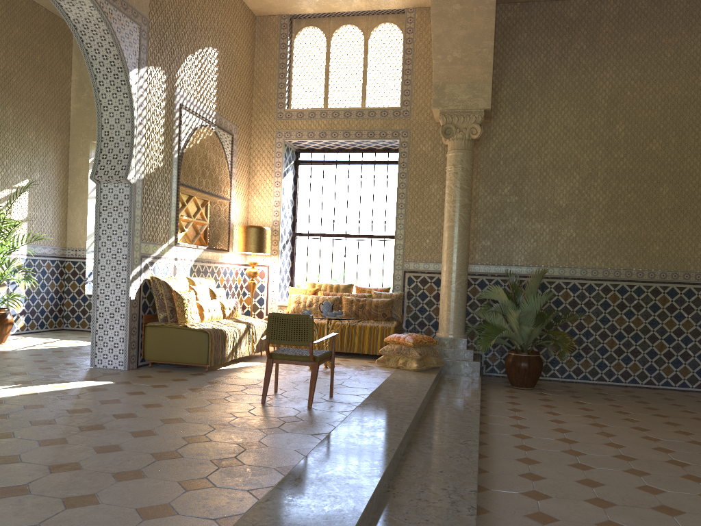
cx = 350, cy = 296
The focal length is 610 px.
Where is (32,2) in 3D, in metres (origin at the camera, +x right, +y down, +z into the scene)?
(-7.58, -7.01, 14.44)

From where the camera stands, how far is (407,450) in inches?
266

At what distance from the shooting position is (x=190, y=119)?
1184cm

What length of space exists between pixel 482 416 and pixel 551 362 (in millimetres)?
4549

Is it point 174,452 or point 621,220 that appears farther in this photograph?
point 621,220

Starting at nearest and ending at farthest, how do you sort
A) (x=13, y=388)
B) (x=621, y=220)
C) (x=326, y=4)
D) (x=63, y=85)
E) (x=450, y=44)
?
(x=13, y=388) → (x=450, y=44) → (x=621, y=220) → (x=326, y=4) → (x=63, y=85)

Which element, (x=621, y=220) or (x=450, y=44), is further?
(x=621, y=220)

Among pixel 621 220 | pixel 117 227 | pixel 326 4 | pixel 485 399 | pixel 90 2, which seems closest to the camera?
pixel 90 2

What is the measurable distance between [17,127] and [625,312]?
1442 cm

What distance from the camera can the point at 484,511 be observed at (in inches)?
218

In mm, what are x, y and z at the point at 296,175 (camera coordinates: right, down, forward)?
(-1383, -3118, 15600)

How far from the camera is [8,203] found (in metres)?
14.0

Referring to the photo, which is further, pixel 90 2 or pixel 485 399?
pixel 485 399

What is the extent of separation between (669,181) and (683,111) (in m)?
1.46

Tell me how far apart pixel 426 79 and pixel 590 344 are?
698 cm

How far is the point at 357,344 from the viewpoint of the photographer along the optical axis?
1299 cm

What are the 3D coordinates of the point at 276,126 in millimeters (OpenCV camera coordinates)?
(-1801, -4133, 14699)

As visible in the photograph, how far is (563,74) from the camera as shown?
43.5ft

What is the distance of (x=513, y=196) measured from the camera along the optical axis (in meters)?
13.5

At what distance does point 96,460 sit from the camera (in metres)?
5.33

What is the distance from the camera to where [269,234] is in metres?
14.0

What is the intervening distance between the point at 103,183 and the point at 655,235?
36.1 feet

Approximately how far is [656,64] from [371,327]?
324 inches
